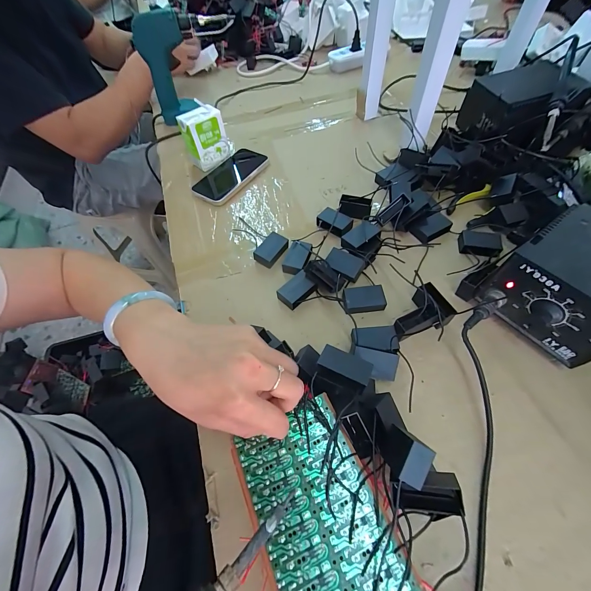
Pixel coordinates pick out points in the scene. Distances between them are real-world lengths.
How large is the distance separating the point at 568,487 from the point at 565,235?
0.239 m

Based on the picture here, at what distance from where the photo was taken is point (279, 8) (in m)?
0.744

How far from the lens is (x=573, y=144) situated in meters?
0.485

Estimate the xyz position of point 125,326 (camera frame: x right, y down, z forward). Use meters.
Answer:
(-0.137, 0.025, 0.226)

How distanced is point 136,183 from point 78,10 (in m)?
0.483

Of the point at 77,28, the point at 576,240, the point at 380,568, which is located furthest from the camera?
the point at 77,28

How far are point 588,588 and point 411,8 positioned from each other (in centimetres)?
122.6

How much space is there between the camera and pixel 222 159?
1.720 ft

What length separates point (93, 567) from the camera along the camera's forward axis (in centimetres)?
24.4

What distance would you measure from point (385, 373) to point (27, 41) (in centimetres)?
99.5

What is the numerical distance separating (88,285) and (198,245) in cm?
15.4

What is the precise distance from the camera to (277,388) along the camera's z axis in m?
0.208

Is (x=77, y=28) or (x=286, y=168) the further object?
(x=77, y=28)

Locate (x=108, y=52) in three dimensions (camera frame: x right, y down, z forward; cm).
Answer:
(-54.4, -70.9, 81.9)

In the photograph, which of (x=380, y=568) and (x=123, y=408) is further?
(x=123, y=408)

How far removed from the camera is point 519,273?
285mm

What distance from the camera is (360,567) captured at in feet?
0.662

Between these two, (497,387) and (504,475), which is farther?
(497,387)

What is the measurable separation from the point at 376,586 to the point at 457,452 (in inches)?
5.17

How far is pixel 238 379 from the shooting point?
0.186 meters

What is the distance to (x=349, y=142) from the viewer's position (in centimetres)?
53.9

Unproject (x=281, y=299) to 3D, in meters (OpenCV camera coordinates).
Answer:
(-0.017, 0.005, 0.356)

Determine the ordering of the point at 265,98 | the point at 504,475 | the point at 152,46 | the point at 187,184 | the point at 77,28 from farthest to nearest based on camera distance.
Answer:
the point at 77,28, the point at 265,98, the point at 152,46, the point at 187,184, the point at 504,475
